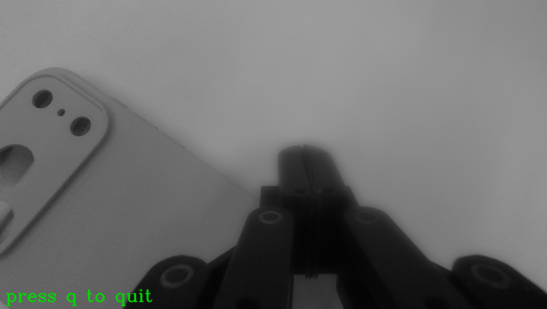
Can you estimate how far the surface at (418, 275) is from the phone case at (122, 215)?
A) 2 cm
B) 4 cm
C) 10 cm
C
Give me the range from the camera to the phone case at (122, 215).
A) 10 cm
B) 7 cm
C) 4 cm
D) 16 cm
A
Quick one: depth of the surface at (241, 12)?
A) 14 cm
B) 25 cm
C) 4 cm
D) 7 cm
A
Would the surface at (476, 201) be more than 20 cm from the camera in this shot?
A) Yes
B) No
B
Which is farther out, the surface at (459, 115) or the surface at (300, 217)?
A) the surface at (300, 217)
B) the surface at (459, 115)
B
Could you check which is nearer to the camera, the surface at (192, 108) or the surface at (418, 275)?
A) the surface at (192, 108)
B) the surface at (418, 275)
B
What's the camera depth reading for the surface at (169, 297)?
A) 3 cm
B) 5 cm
B
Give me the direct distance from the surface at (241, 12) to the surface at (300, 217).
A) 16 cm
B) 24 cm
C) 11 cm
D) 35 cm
C
